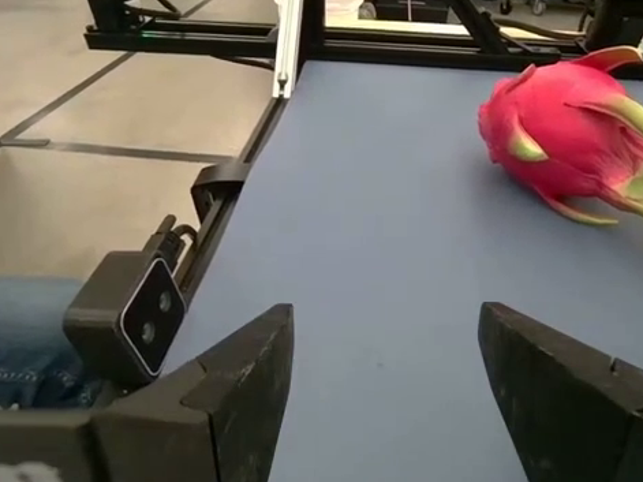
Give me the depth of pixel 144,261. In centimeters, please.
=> 20.3cm
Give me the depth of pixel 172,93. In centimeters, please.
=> 247.1cm
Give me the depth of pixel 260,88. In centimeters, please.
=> 251.2cm
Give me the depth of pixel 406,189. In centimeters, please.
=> 32.9cm
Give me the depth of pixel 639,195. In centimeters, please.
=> 26.2cm
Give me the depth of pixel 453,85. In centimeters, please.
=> 47.4cm
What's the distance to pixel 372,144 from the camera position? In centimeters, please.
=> 37.9cm
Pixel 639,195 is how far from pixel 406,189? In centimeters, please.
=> 15.0cm
